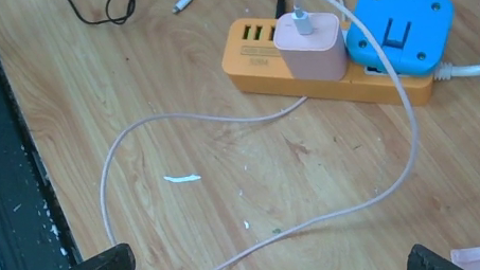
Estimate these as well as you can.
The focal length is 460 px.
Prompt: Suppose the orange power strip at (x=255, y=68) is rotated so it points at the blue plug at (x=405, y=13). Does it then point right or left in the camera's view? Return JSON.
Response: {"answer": "right"}

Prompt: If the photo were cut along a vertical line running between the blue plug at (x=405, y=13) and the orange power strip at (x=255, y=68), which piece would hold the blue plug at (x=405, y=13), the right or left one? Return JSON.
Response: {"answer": "right"}

